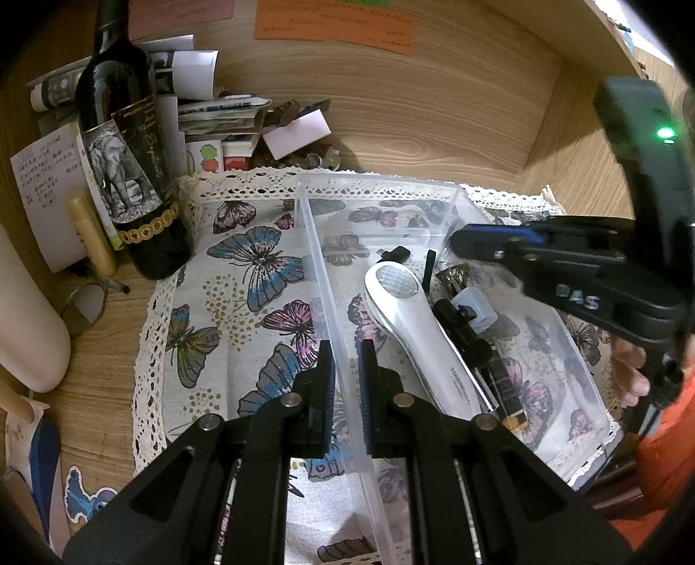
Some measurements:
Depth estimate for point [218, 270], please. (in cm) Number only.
21.7
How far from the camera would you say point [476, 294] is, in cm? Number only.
19.6
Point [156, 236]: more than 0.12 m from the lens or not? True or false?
True
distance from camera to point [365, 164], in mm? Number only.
386
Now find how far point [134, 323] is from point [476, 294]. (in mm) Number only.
293
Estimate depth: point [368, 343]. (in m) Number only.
0.116
